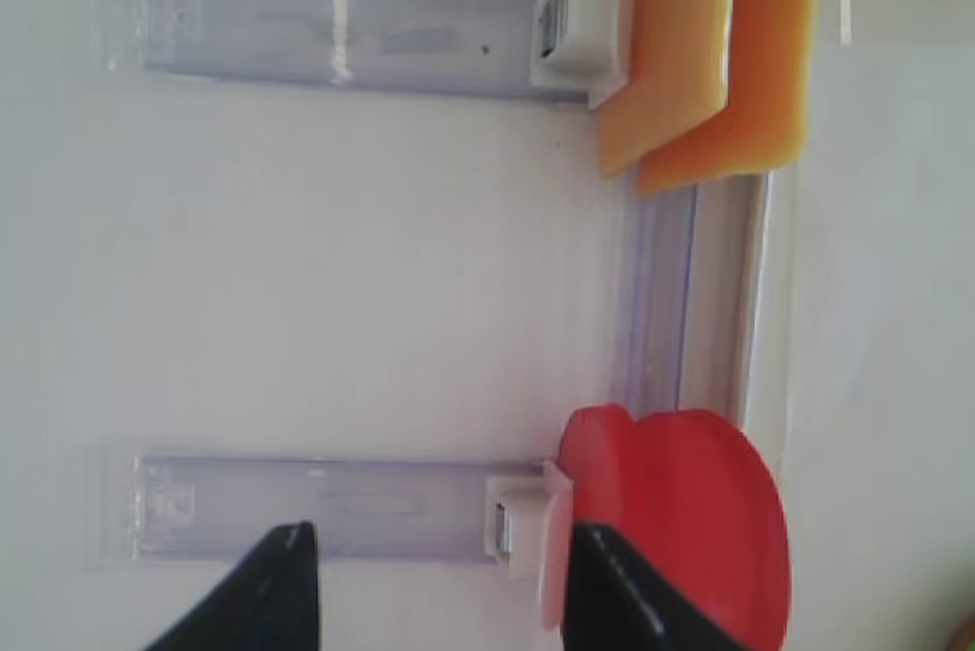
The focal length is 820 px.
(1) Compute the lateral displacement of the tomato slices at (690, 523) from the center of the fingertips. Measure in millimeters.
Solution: Right 64 mm
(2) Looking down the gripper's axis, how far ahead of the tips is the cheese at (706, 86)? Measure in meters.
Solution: 0.088 m
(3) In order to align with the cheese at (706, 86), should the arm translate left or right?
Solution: Right
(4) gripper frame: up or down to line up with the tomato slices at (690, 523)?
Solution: Down
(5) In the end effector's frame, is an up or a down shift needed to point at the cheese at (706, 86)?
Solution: Up
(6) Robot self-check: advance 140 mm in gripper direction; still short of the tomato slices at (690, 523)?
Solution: No
